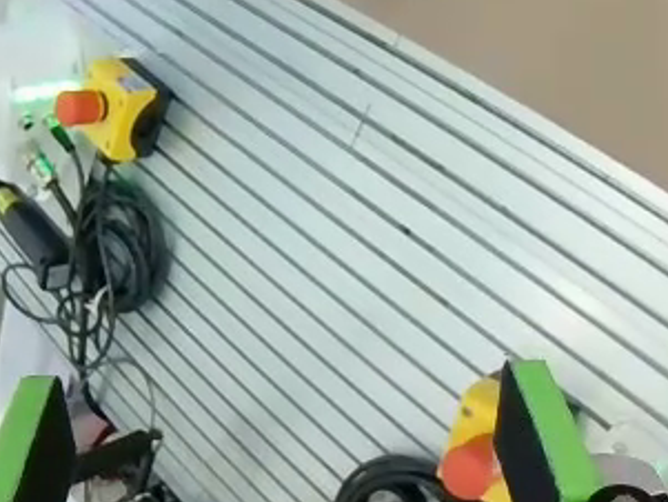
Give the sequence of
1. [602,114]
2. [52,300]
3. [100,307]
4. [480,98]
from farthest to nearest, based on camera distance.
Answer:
[52,300] → [100,307] → [480,98] → [602,114]

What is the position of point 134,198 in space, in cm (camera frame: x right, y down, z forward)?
(-20.8, -5.3, 82.5)

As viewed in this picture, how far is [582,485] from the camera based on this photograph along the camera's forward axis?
105 millimetres

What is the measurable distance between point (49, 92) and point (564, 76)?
59.3 centimetres

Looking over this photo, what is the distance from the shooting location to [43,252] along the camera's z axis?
91.0cm

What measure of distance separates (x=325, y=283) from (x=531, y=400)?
1.902 ft

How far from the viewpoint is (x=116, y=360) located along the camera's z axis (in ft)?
2.990

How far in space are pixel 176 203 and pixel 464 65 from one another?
1.455ft

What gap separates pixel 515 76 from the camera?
411 millimetres

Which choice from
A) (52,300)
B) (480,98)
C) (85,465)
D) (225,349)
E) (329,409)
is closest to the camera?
(480,98)

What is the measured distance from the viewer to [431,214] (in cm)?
62.2

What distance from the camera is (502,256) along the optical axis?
59.1cm

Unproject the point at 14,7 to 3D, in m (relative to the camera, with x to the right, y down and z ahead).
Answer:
(-0.392, -0.294, 0.904)

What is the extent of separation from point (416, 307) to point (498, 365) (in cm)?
8.3

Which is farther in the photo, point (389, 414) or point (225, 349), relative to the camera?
point (225, 349)

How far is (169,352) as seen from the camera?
85.3cm

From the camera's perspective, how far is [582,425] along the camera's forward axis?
57.0 cm

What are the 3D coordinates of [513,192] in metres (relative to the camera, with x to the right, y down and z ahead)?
(0.131, -0.041, 0.576)

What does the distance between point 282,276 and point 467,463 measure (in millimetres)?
277

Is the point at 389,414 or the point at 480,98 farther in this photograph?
the point at 389,414

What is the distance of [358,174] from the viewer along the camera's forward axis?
658mm

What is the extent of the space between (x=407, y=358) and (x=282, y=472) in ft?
0.668

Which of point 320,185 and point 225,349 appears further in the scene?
point 225,349
